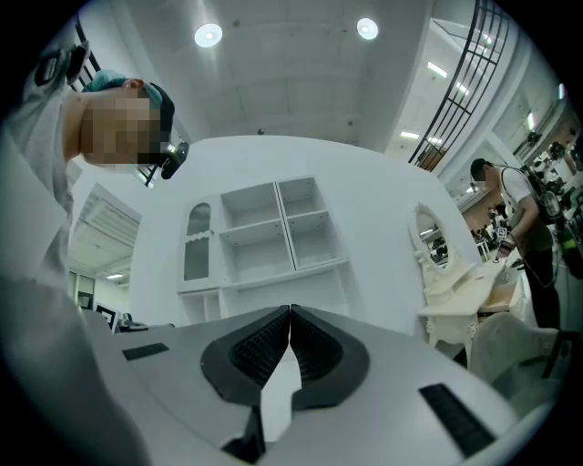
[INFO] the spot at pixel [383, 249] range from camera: 93.4 cm.
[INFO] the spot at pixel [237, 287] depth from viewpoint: 73.4 cm.
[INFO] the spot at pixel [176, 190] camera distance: 130.3 cm.
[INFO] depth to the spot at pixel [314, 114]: 351.4 cm.
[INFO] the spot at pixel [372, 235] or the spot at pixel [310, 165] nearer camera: The spot at pixel [372, 235].
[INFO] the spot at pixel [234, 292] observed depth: 80.4 cm.
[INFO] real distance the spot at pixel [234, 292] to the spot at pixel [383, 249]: 110.3 cm.
